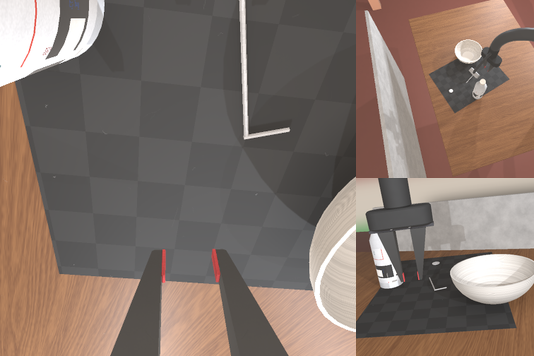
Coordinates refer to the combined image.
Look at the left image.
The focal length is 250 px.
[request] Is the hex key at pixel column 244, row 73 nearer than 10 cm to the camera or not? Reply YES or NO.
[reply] NO
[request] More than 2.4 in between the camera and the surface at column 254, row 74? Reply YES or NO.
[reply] YES
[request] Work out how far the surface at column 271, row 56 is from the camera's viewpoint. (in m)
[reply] 0.145 m
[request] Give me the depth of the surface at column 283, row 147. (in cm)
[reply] 17.6 cm
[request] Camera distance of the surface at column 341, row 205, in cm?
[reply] 15.1 cm
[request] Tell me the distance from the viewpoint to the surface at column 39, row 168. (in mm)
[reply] 180 mm
